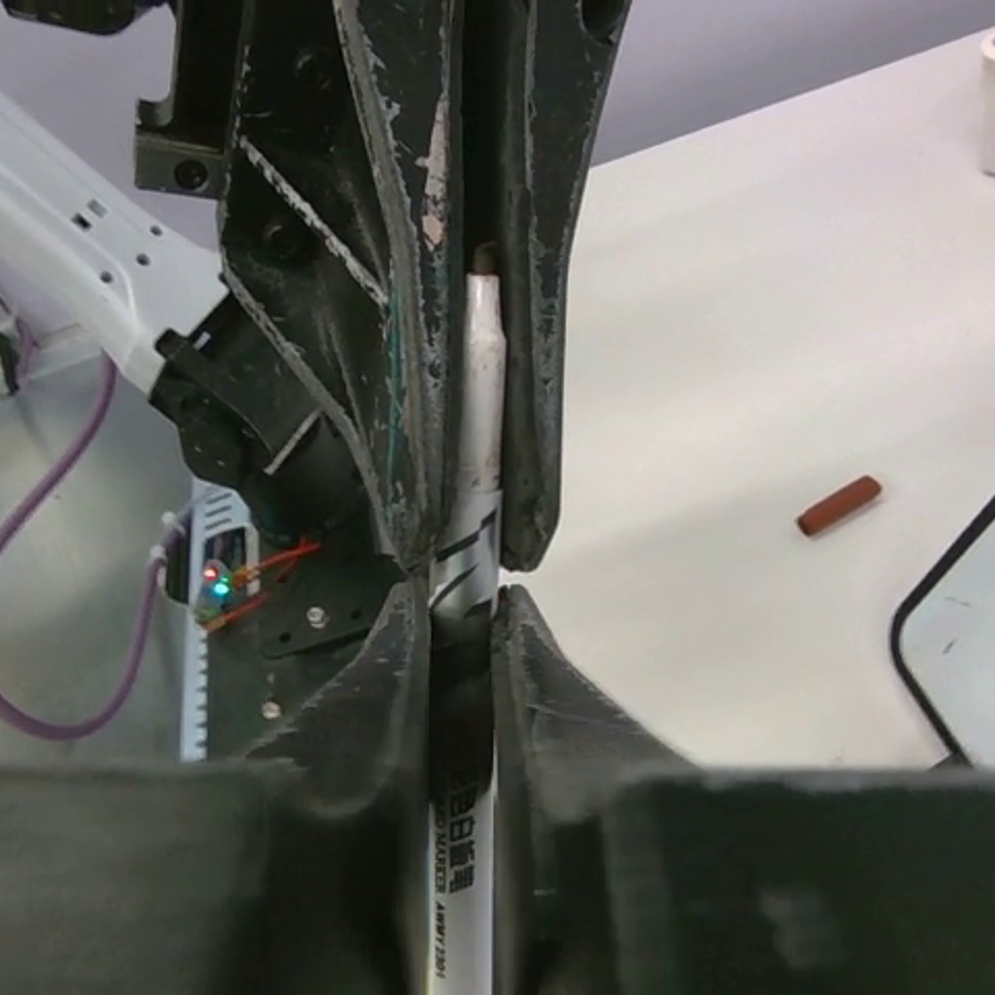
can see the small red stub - Y
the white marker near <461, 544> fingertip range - 0.030 meters
